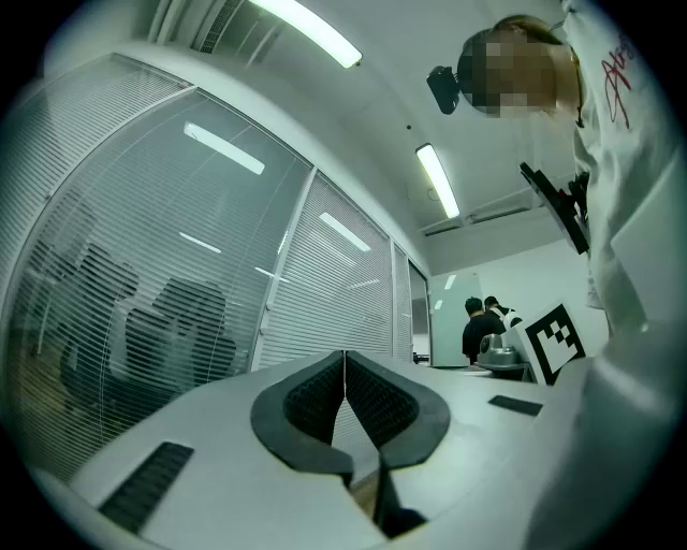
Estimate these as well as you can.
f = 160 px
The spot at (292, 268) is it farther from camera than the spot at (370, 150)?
No
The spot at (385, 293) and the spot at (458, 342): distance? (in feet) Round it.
5
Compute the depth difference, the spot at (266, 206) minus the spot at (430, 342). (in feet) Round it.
-5
